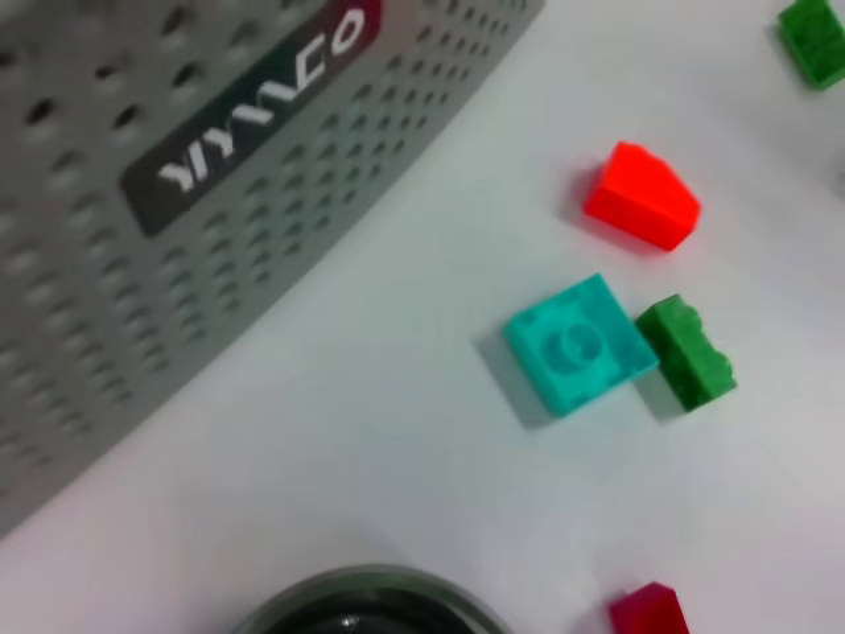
The distance from the camera to the red block @ 641,197 comes out to 24.8 cm.
Edge to edge, the red block @ 641,197 spans 3.2 cm.
